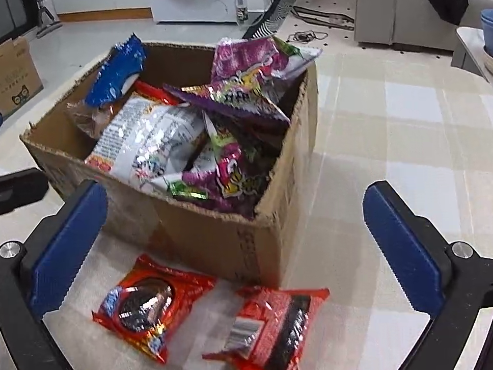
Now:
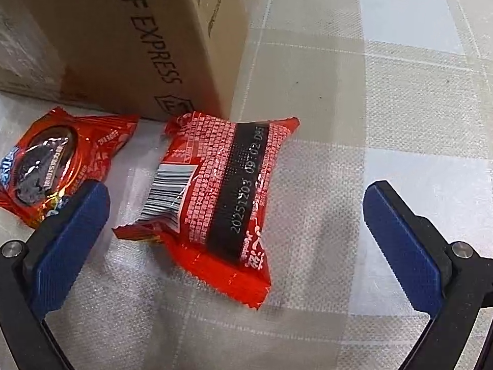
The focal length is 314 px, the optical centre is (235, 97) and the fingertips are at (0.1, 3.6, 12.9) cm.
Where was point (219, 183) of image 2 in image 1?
[277, 333]
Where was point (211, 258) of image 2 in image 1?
out of view
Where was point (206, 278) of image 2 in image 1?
out of view
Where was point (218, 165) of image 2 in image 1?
[278, 323]
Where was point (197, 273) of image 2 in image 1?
out of view
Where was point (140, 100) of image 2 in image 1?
[222, 270]
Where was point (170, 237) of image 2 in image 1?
[240, 361]
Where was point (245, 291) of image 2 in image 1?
out of view
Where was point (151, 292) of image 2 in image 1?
out of view
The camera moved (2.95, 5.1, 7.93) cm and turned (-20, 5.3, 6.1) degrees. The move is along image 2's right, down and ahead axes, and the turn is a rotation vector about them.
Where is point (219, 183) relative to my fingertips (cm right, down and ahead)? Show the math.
Same point in image 1: (277, 333)
Lens distortion: too large to triangulate
Estimated depth ≈ 12.2 cm
Right of the camera = (x - centre x) * depth / focal length = (219 - 235) * 12.2 / 314 = -0.6 cm
Down from the camera = (y - centre y) * depth / focal length = (183 - 97) * 12.2 / 314 = 3.3 cm
Offset = (right, down, depth) - fingertips = (-0.6, 3.3, 12.2) - (0.1, 3.6, 12.9) = (-0.7, -0.3, -0.7) cm
If I closed now, would that point be between the fingertips? yes
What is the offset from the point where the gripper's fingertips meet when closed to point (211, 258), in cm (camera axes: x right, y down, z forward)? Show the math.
Same point in image 1: out of view, so can't triangulate
Estimated depth ≈ 11.7 cm
Right of the camera ≈ -1.0 cm
Down from the camera ≈ 6.7 cm
Offset = (right, down, depth) - fingertips = (-1.0, 6.7, 11.7) - (0.1, 3.6, 12.9) = (-1.1, 3.1, -1.2) cm
If I closed now, would that point be between the fingertips? no
